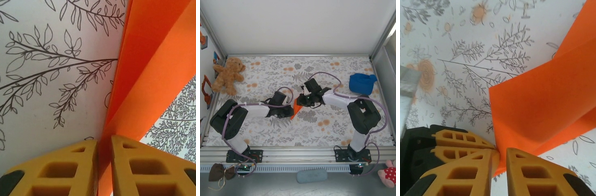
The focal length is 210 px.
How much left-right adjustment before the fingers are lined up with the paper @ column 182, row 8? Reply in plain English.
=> Just about 32 millimetres to the right.
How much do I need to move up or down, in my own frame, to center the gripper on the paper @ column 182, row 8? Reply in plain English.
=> Roughly 56 millimetres up.
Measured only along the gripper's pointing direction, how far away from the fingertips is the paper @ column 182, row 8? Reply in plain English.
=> 18 millimetres from the fingertips.
